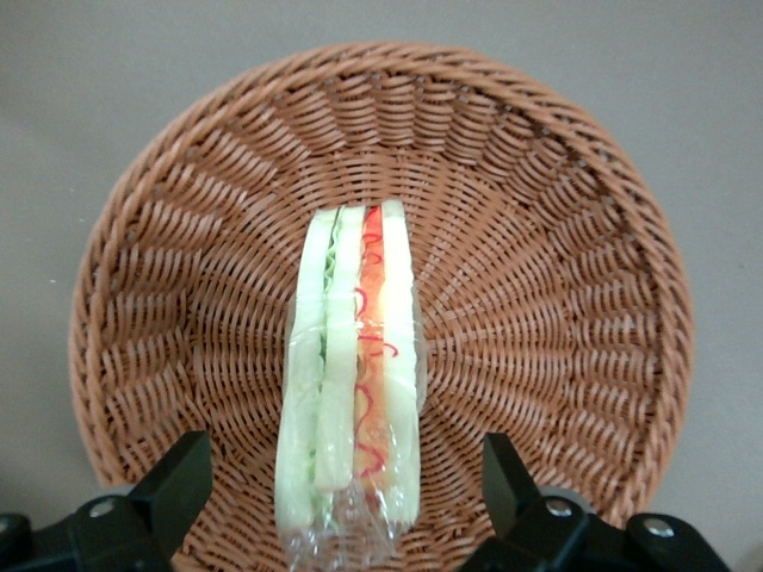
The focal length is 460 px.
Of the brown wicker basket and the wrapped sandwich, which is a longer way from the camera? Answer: The brown wicker basket
